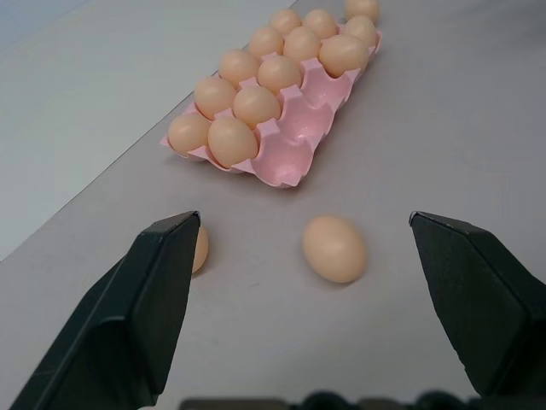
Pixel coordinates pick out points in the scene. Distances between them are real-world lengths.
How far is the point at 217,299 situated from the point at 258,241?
5.3 centimetres

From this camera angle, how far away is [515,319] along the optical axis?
2.41 inches

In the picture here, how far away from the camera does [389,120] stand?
31.7 cm

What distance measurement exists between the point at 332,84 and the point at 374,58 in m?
0.09

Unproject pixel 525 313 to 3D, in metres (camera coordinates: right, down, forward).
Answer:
(0.045, 0.019, 0.059)

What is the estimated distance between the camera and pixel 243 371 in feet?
0.68

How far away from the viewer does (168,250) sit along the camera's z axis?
2.96 inches

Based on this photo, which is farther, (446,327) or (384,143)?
(384,143)

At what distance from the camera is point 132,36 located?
1.646 ft

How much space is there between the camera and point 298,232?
0.26m

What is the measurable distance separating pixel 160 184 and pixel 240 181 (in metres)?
0.08

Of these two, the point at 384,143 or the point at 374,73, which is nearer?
the point at 384,143

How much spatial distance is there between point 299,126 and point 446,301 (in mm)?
244

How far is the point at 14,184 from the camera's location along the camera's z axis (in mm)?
349

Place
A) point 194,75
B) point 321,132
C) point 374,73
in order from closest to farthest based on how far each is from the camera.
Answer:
point 321,132, point 374,73, point 194,75

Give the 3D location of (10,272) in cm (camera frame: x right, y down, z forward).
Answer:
(-22.3, 5.7, 28.2)

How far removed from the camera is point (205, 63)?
1.390 feet

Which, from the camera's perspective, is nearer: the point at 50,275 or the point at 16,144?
the point at 50,275

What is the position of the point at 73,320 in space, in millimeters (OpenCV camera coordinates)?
(-36, 21, 61)

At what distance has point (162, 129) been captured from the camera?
359mm

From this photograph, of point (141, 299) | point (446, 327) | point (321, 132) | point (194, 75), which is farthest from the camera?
point (194, 75)

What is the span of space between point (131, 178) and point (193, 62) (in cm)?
19.2

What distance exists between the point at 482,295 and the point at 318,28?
1.161 feet
